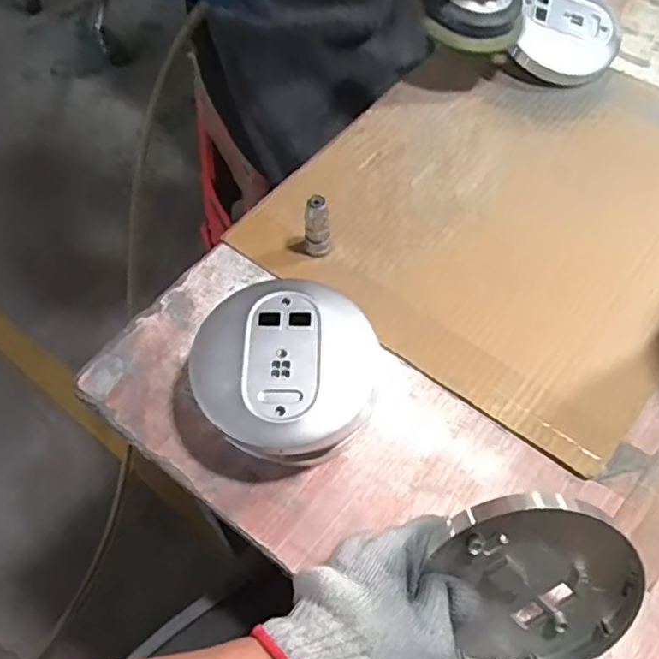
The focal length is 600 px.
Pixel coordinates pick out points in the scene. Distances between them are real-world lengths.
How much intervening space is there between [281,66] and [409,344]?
0.394 m

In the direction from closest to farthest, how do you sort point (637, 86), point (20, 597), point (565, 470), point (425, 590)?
point (425, 590) < point (565, 470) < point (637, 86) < point (20, 597)

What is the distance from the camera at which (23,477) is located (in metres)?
1.156

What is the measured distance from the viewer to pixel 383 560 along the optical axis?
1.092 ft

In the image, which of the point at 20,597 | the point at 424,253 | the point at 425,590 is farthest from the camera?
the point at 20,597

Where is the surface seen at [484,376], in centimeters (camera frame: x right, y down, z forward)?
(12.6, 4.0, 49.1)

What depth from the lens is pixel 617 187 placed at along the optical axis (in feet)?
1.983

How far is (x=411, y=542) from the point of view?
0.340 metres

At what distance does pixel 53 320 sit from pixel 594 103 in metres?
1.012

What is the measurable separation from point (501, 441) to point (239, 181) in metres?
0.642

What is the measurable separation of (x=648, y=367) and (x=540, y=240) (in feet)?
0.494

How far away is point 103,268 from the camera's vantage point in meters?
1.233

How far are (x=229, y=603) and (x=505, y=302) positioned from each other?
361mm

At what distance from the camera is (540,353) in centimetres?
50.3

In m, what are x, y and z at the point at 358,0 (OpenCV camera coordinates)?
(0.032, -0.372, 0.747)

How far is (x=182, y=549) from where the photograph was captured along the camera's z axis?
857 mm

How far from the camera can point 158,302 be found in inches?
20.70

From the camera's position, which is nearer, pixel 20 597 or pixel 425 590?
pixel 425 590

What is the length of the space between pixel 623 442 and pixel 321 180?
355 mm

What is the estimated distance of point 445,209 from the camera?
585 mm

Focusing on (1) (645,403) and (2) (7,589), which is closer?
(1) (645,403)

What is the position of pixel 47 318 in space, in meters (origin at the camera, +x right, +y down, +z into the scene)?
(-0.575, -0.017, 1.230)

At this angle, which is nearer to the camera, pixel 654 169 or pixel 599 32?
pixel 654 169
